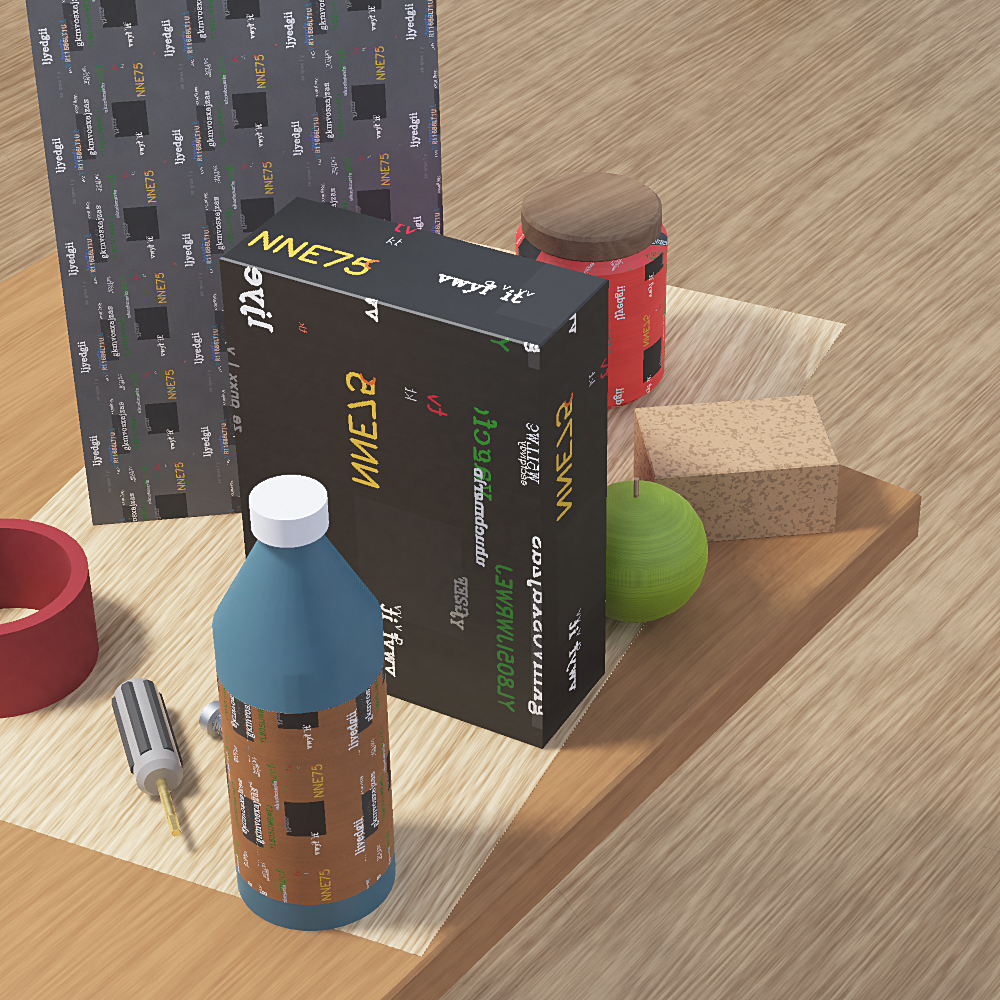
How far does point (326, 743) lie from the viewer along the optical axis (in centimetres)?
105.4

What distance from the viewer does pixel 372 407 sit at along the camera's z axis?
3.749 ft

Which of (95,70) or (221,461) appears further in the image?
(221,461)

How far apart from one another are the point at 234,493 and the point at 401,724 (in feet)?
0.621

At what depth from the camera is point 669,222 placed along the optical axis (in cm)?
299.3

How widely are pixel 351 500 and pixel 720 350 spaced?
36.0 centimetres

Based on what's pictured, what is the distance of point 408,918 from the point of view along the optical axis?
3.662ft

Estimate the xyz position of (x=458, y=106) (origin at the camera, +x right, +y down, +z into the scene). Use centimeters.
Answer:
(-5.0, -47.7, 323.2)

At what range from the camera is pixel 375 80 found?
4.021 feet

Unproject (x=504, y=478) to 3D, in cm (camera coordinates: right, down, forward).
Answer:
(0.2, -0.9, 112.6)

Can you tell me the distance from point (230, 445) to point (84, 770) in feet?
0.680

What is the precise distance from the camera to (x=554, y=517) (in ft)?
3.742

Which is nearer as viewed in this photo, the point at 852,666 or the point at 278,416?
the point at 278,416

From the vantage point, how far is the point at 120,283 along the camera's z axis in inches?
50.01

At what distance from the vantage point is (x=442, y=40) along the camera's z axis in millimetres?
3382

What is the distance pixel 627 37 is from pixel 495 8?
191 millimetres

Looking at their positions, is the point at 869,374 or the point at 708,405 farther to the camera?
the point at 869,374
